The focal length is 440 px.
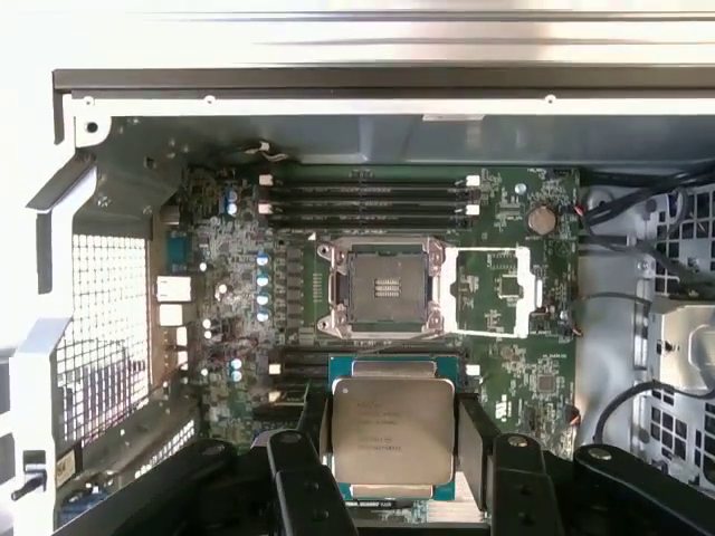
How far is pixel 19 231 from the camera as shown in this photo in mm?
196

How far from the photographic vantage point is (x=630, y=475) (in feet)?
0.317

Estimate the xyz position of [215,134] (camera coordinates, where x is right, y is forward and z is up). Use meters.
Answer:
(-0.082, 0.252, 0.080)

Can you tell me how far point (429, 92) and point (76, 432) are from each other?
23.2 cm

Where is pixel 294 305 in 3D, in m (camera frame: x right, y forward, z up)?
(-0.047, 0.327, -0.024)

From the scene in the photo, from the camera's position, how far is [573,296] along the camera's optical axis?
0.330 metres

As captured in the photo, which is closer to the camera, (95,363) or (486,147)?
(95,363)

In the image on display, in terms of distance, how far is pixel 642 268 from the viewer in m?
0.342

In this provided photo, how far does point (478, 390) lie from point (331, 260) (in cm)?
14.8

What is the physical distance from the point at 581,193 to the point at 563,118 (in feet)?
0.470

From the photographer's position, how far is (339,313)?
1.080 feet

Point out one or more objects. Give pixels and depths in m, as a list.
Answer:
- cpu (393, 428): 0.154 m

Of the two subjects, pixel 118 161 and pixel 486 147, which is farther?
pixel 486 147

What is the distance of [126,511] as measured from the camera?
0.263 feet

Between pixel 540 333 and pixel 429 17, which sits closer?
pixel 429 17

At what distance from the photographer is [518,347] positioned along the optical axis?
1.091 ft

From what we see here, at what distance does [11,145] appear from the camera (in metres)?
0.180

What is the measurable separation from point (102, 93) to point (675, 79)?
23.1 centimetres
